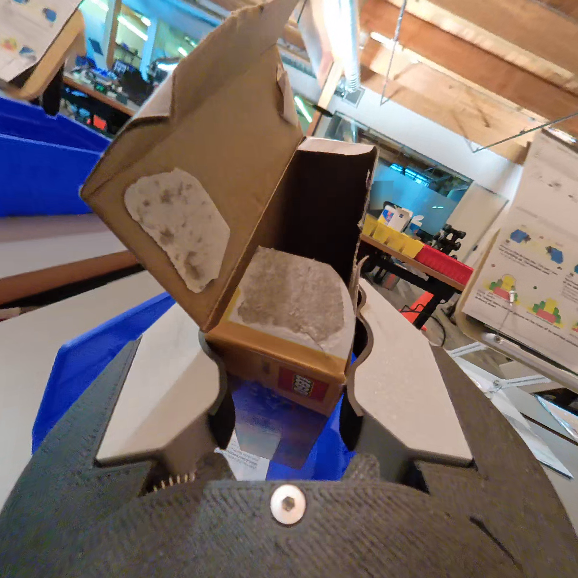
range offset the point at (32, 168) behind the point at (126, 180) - 12.5 inches
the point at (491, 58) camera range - 172.7 inches
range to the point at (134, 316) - 8.6 inches
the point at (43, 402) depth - 6.5 inches
